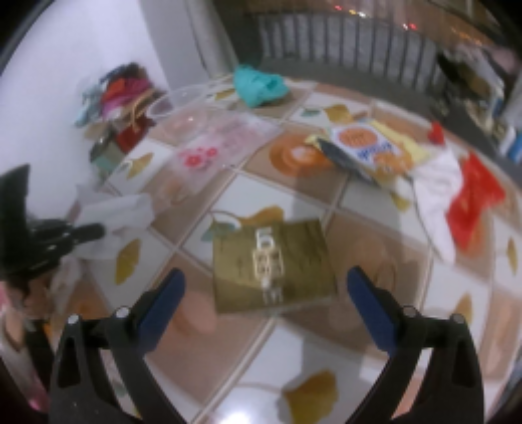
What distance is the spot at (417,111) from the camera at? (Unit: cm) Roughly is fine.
103 centimeters
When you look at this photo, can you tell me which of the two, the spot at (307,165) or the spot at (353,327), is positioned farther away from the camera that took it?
the spot at (307,165)
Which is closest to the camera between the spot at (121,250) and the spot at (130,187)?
the spot at (121,250)
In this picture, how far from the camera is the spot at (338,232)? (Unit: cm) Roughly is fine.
17 centimeters
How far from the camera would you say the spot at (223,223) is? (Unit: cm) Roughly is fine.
20 centimeters
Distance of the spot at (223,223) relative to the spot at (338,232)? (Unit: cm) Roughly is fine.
11 centimeters
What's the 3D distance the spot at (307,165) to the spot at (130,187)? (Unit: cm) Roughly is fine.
25 centimeters
